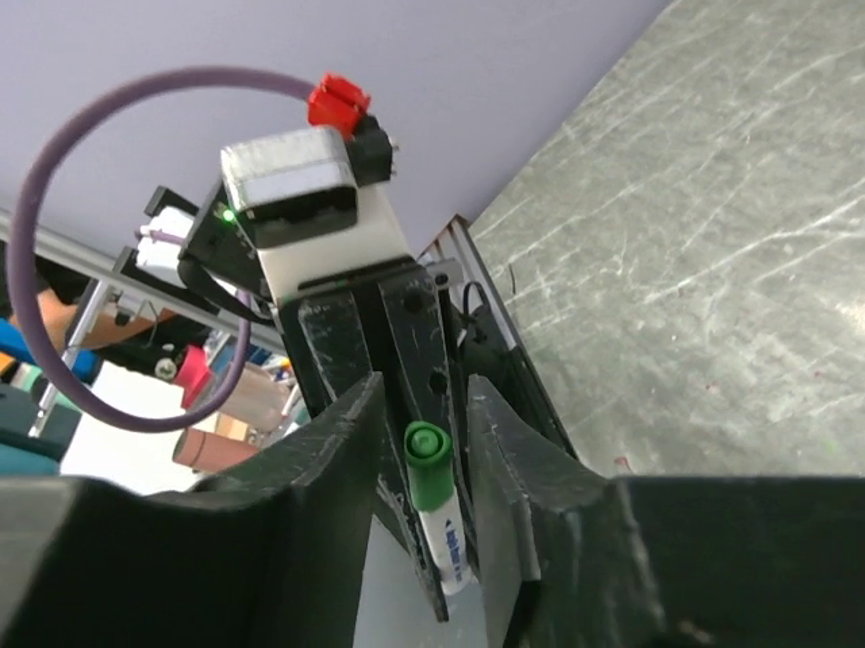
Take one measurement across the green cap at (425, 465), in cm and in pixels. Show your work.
True size ~ 1.1 cm
Edges: (407, 467), (450, 464)
Apparent size = sqrt((450 - 407)**2 + (467 - 464)**2) = 43 px
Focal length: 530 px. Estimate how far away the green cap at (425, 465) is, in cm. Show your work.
Depth = focal length * true size / apparent size = 530 * 1.1 / 43 = 13.6 cm
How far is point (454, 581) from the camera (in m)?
0.188
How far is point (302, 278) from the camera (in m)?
0.211
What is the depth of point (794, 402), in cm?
32.7
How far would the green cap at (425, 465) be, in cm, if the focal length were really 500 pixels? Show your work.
Depth = focal length * true size / apparent size = 500 * 1.1 / 43 = 12.8 cm
